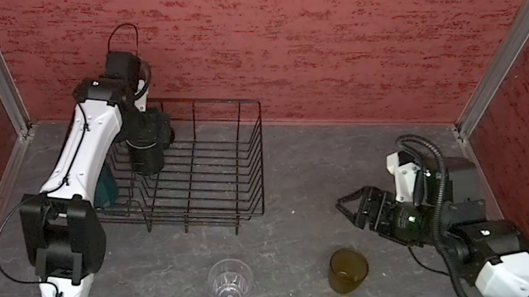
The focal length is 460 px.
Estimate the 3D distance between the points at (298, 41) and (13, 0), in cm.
63.0
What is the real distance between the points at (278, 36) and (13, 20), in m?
0.596
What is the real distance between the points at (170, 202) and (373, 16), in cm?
61.9
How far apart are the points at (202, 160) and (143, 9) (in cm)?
38.0
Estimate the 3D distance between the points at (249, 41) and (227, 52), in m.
0.061
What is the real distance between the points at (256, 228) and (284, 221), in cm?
6.5
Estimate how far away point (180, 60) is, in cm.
111.6
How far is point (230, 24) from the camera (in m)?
1.030
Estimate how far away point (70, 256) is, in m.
0.634
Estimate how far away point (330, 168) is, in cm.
115.6
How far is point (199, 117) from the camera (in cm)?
127.1
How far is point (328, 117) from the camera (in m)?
1.263
